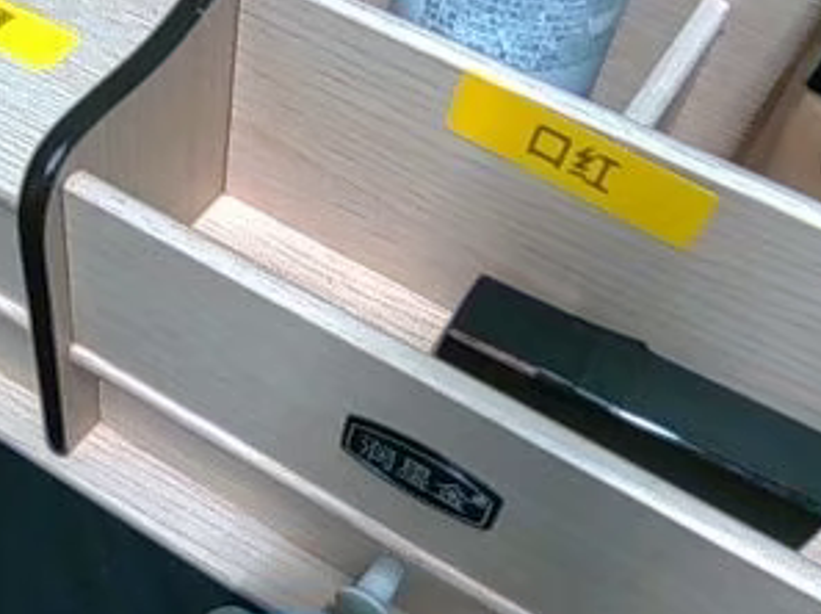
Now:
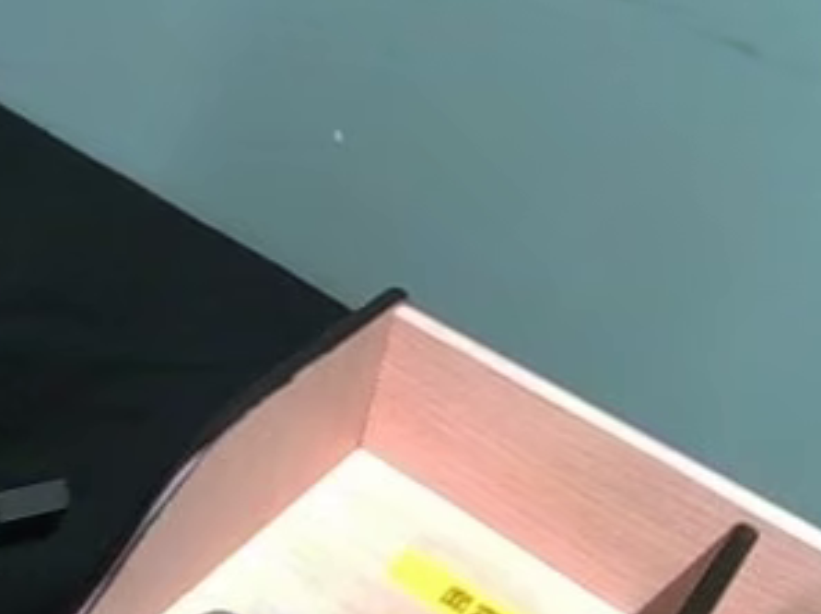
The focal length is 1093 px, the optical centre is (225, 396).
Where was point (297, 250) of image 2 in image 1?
out of view
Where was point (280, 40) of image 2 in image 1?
out of view
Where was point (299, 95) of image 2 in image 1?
out of view
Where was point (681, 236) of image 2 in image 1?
out of view
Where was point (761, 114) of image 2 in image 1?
out of view
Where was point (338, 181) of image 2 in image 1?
out of view
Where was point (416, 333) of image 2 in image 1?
out of view
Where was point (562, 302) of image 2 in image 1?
out of view
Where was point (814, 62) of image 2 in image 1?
out of view
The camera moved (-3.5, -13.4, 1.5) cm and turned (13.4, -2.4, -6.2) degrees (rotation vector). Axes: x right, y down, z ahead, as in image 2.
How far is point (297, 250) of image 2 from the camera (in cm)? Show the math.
Match in image 1: out of view, so can't triangulate
Depth by eye ≈ 55.3 cm
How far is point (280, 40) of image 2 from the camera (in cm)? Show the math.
Match in image 1: out of view, so can't triangulate
Depth by eye ≈ 49.8 cm
